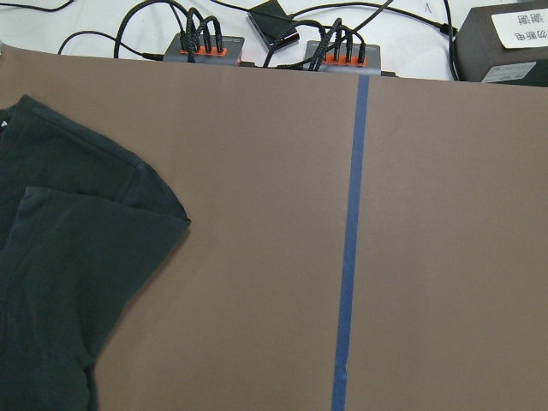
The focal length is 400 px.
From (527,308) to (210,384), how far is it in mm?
258

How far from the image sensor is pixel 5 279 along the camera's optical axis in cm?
34.2

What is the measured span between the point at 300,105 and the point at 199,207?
13.7 cm

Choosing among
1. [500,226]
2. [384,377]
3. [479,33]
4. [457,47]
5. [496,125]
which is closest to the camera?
[384,377]

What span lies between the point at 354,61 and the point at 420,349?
336 millimetres

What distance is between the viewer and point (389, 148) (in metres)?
0.364

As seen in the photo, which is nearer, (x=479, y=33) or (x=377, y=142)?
(x=377, y=142)

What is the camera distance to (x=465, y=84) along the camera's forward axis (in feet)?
1.254

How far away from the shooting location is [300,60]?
0.524 meters

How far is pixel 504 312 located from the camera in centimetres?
31.4

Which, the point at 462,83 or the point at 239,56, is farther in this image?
the point at 239,56

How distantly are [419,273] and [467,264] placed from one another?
4.0cm

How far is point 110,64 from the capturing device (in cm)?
41.0

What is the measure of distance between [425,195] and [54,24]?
0.557 meters

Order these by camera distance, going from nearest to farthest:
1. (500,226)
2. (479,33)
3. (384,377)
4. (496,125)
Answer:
(384,377) < (500,226) < (496,125) < (479,33)

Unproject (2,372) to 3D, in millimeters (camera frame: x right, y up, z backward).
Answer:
(-215, -134, -311)

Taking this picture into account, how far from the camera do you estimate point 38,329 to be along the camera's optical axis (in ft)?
1.014

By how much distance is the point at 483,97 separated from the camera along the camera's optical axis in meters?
0.377

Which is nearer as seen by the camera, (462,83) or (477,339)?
(477,339)

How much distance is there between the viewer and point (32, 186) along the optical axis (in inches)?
14.55

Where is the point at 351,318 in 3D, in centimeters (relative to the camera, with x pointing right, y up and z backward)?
(6.1, -9.2, -31.8)

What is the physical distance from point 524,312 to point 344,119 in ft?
0.727

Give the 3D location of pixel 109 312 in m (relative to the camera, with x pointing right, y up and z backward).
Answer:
(-0.134, -0.088, -0.319)
